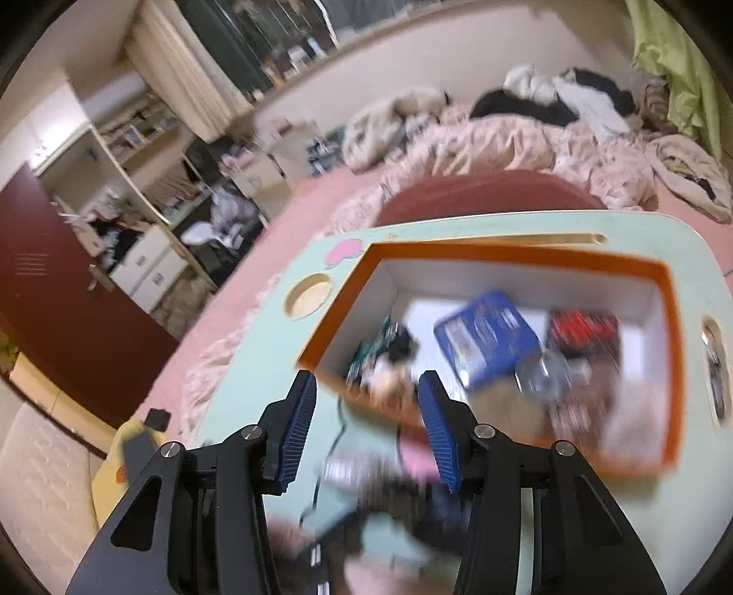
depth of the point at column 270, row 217 1.610 metres
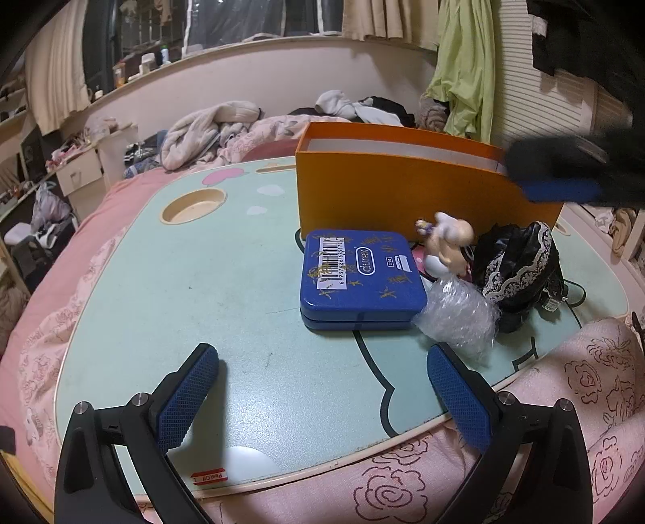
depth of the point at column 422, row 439 0.084 metres
